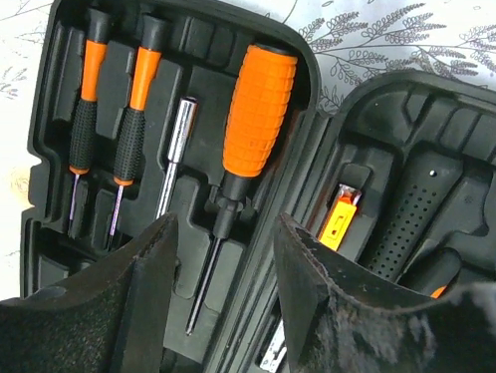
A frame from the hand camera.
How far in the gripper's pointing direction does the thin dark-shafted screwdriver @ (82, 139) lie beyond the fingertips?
About 7.4 centimeters.
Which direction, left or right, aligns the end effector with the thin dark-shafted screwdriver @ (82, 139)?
Left.
